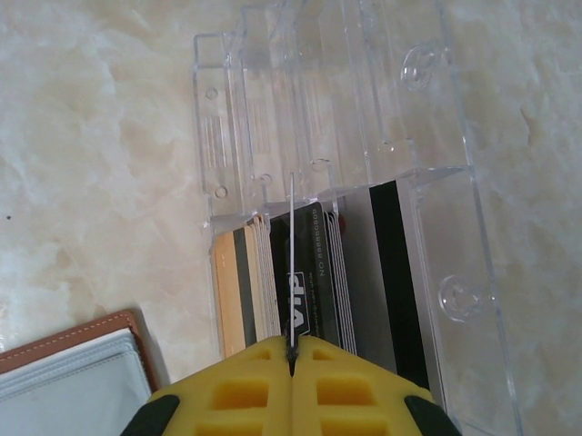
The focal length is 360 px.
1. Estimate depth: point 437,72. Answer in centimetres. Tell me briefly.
The photo places point 437,72 at a depth of 25.0 centimetres.
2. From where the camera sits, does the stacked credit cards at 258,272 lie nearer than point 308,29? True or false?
True.
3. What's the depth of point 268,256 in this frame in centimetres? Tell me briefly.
Point 268,256 sits 15.6 centimetres from the camera.
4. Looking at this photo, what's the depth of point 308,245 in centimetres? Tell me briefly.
In camera coordinates, point 308,245 has a depth of 15.5 centimetres.
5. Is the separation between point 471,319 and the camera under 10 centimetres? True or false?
False.
